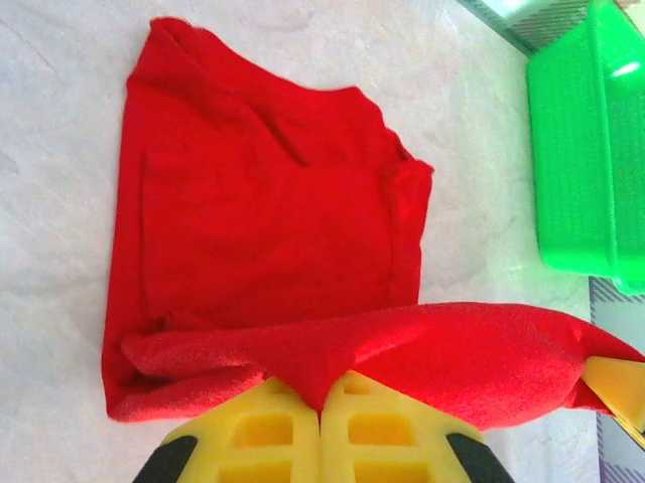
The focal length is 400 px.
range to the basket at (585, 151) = 47 cm
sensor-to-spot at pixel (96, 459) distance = 21 cm
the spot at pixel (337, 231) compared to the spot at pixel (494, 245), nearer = the spot at pixel (337, 231)
